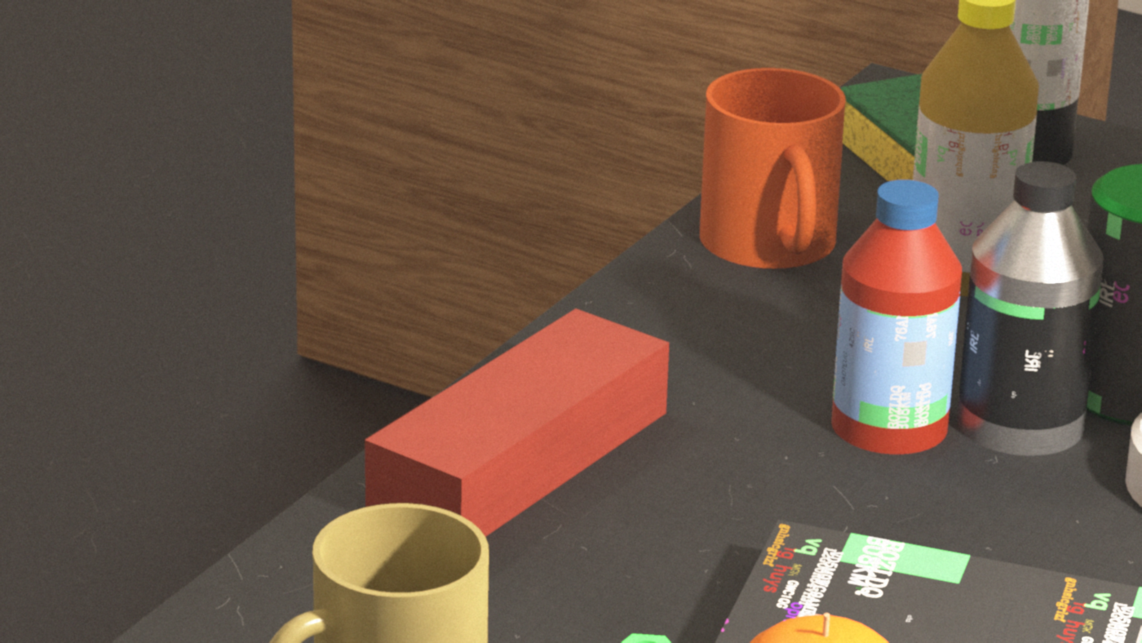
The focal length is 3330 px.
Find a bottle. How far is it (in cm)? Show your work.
Location: (976, 124)
Edge pixels: (916, 141), (1032, 152)
Apparent size = sqrt((1032 - 916)^2 + (152 - 141)^2) = 117 px
Physical size ≈ 6.3 cm
Distance from the camera = focal length * physical size / apparent size = 3330 * 6.3 / 117 = 179.3 cm
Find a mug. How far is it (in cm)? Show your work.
Location: (772, 167)
Edge pixels: (766, 267), (777, 69)
Apparent size = sqrt((777 - 766)^2 + (267 - 69)^2) = 198 px
Physical size ≈ 11.6 cm
Distance from the camera = focal length * physical size / apparent size = 3330 * 11.6 / 198 = 195.1 cm
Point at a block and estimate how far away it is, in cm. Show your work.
Location: (522, 422)
Edge pixels: (481, 367), (555, 487)
Apparent size = sqrt((555 - 481)^2 + (487 - 367)^2) = 141 px
Physical size ≈ 7.3 cm
Distance from the camera = focal length * physical size / apparent size = 3330 * 7.3 / 141 = 172.4 cm
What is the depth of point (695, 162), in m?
3.033
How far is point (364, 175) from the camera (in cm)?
324.4
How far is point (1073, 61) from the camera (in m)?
1.959
